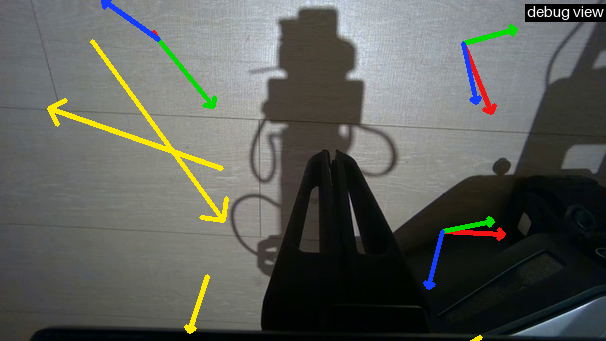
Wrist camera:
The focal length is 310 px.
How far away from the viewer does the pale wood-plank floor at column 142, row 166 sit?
470 millimeters
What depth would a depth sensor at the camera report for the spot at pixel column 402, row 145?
449 millimeters
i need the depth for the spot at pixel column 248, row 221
501 millimeters
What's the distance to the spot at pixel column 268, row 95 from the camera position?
425 millimeters
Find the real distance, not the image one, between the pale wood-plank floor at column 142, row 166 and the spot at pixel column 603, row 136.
682 millimeters
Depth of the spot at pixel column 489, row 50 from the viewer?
398 millimeters
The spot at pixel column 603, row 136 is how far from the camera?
438 millimeters
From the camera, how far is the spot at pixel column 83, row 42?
405 millimeters
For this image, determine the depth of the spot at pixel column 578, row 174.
462 millimeters
